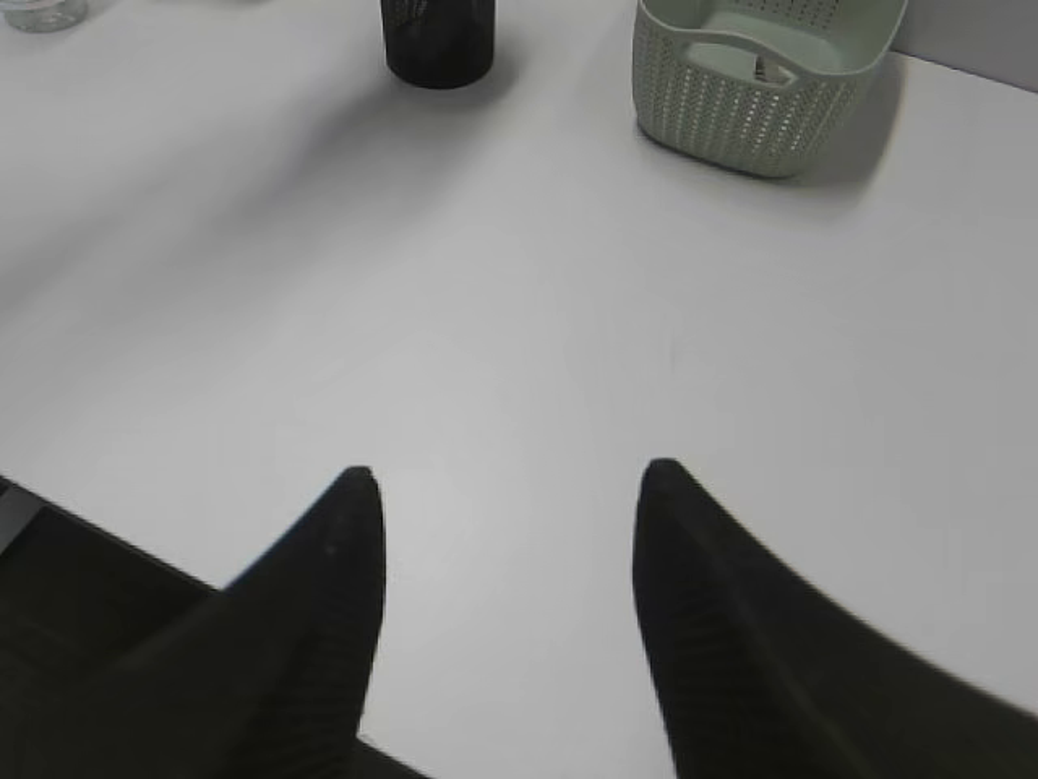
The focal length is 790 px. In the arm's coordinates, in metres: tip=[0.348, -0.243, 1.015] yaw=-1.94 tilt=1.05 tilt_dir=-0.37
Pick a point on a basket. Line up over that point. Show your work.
Basket: pixel (737, 116)
Where the gripper would land: (503, 776)
Gap right in the image ≈ 0.143 m
Gap up in the image ≈ 0.344 m
Image right, in the arm's axes = (cos(yaw), sin(yaw)) = (cos(-1.94), sin(-1.94)) = (-0.361, -0.933)
Image up, in the arm's axes = (-sin(yaw), cos(yaw)) = (0.933, -0.361)
Move = gap right * image right + gap up * image up = 0.143 * (-0.361, -0.933) + 0.344 * (0.933, -0.361) = (0.269, -0.258) m
Target = tip + move = (0.348, -0.243) + (0.269, -0.258) = (0.617, -0.501) m
Length of the move = sqrt(0.269^2 + (-0.258)^2) = 0.373 m
Lined up to begin with (within 0.02 m)? 0.373 >= 0.02, so no
